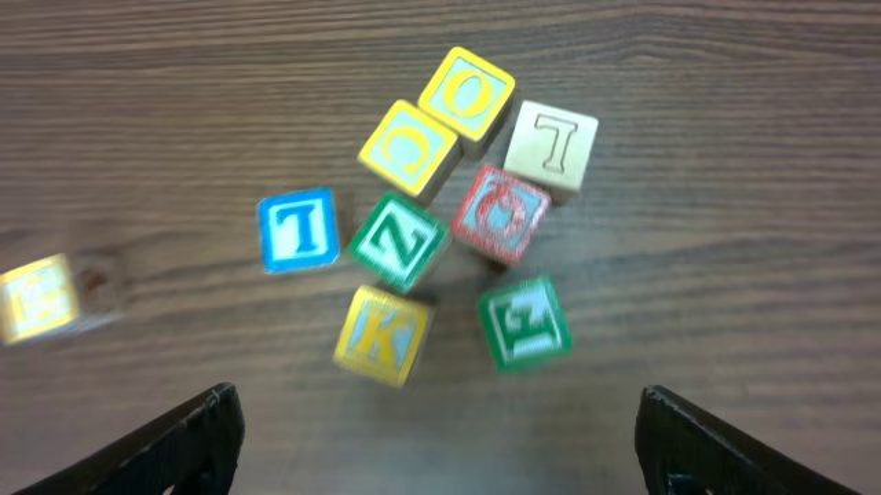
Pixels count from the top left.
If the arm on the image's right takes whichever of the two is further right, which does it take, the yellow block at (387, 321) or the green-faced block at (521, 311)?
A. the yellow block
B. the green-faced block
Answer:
B.
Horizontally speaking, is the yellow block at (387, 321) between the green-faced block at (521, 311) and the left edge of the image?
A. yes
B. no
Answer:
A.
